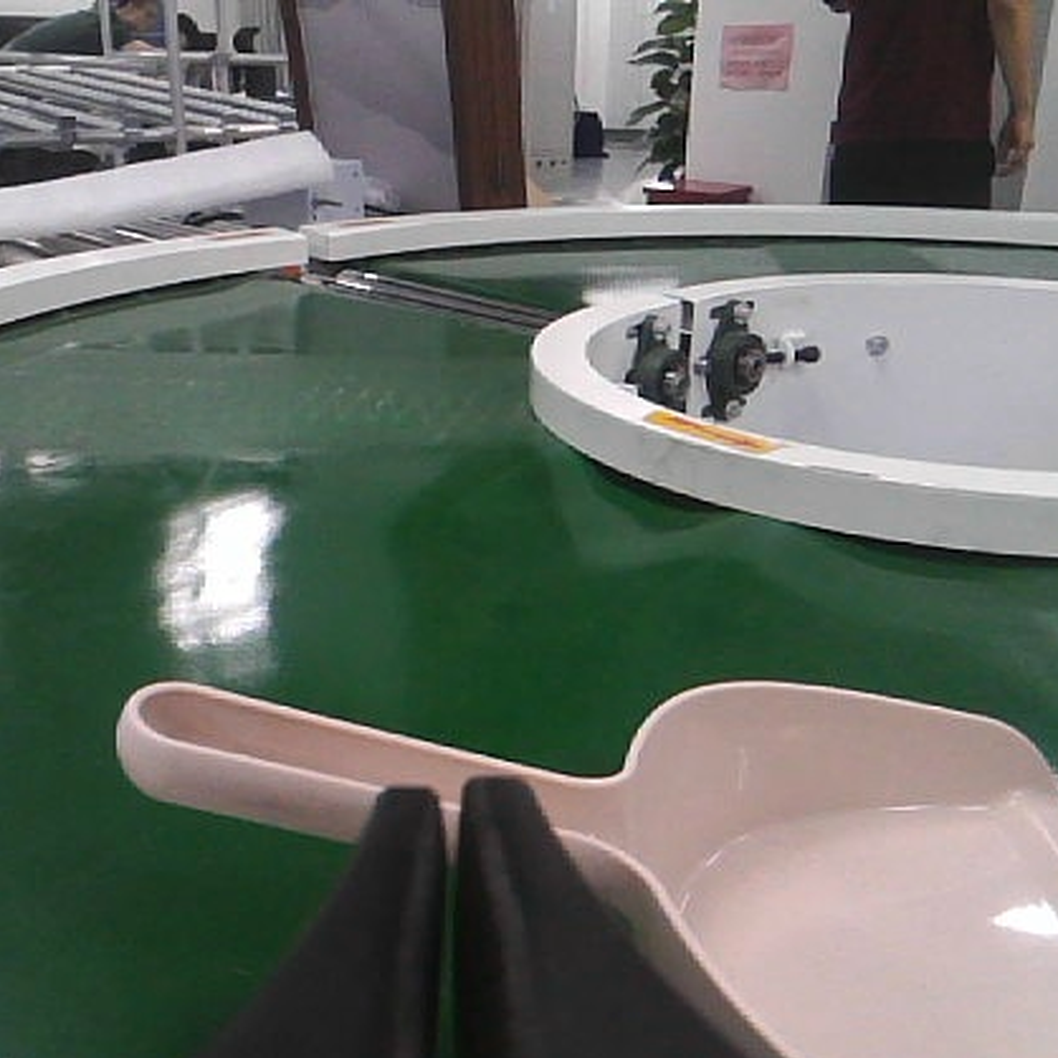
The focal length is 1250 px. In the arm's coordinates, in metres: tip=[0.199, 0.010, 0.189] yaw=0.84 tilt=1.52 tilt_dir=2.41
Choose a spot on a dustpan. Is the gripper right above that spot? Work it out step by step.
Dustpan: at (861, 887)
Where the gripper would land: below the picture
Offset right in the picture ≈ 0.124 m
Offset up in the picture ≈ 0.204 m
Picture right, in the arm's axes = (cos(yaw), sin(yaw)) = (cos(0.84), sin(0.84)) = (0.667, 0.745)
Picture up, in the arm's axes = (-sin(yaw), cos(yaw)) = (-0.745, 0.667)
Move = offset right × picture right + offset up × picture up = 0.124 × (0.667, 0.745) + 0.204 × (-0.745, 0.667) = (-0.069, 0.228) m
Target = tip + move = (0.199, 0.010) + (-0.069, 0.228) = (0.130, 0.238) m
Length of the move = √((-0.069)² + 0.228²) = 0.238 m
Lined up (within 0.02 m)? 0.238 ≥ 0.02, so no
